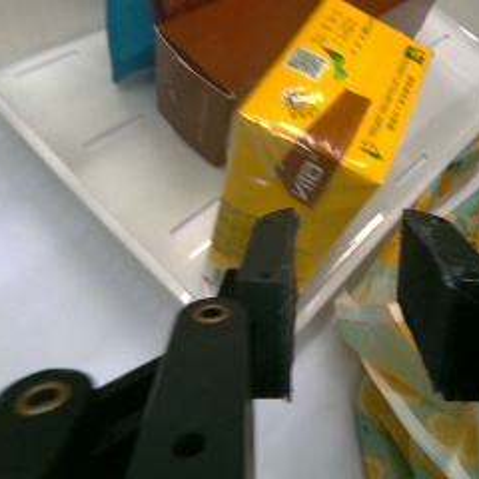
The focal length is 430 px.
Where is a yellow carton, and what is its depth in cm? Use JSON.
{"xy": [324, 112], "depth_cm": 11.6}
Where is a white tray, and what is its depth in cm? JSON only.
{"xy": [18, 52], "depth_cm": 22.2}
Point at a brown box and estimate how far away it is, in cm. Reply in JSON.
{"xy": [222, 42], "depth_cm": 18.7}
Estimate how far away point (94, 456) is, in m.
0.060
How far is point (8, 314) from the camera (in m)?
0.174
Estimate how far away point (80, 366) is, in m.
0.173
